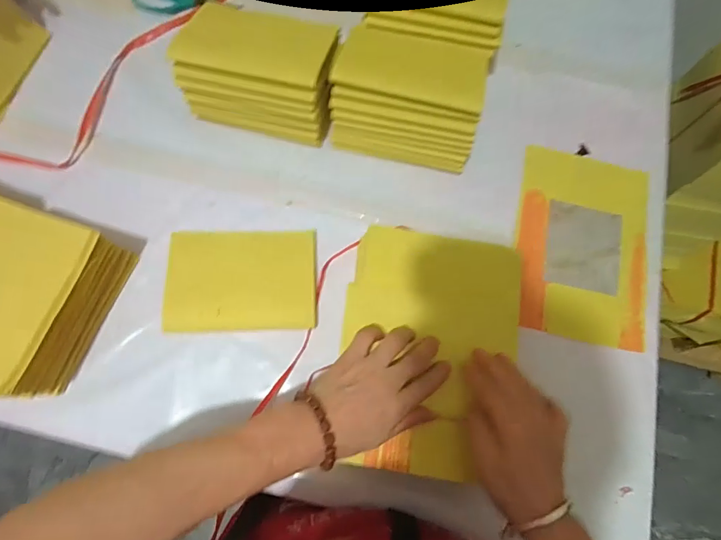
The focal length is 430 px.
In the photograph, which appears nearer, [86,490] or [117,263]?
[86,490]

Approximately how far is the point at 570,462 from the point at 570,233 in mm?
256

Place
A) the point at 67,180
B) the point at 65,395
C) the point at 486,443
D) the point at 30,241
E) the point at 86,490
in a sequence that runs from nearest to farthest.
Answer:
the point at 86,490 < the point at 486,443 < the point at 30,241 < the point at 65,395 < the point at 67,180

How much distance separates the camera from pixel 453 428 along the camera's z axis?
380mm

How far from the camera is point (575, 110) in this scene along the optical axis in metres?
0.558

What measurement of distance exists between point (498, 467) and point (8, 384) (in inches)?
16.09

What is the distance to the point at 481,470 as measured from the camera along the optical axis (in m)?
0.339

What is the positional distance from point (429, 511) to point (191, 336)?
0.298 metres

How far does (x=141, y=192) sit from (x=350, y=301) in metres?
0.298

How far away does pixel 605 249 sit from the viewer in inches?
20.09

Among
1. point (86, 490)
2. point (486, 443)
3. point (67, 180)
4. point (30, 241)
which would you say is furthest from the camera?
point (67, 180)

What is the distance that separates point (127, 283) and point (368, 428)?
0.319m

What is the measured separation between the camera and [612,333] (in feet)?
1.577

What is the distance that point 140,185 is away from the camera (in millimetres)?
516

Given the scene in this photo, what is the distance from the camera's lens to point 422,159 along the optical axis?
1.688 ft

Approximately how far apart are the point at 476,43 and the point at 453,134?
115 mm

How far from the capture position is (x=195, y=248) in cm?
46.8

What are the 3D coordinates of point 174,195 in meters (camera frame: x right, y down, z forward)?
(-0.222, -0.089, 0.515)

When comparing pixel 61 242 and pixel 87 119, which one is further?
pixel 87 119

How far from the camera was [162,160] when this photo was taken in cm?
52.2

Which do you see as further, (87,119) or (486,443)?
(87,119)

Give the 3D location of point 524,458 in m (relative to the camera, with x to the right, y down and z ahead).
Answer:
(0.125, 0.143, 0.328)

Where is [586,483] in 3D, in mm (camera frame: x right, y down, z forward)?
(233, 219, 443)
